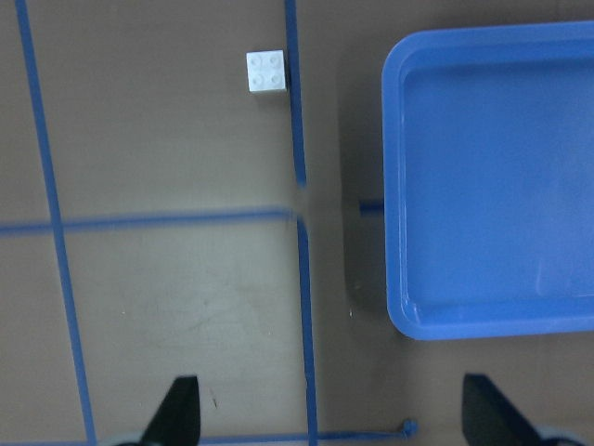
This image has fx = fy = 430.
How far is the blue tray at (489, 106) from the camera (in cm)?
38.1
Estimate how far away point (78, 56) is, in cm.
39.3
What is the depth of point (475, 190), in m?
0.410
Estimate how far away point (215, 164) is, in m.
0.411
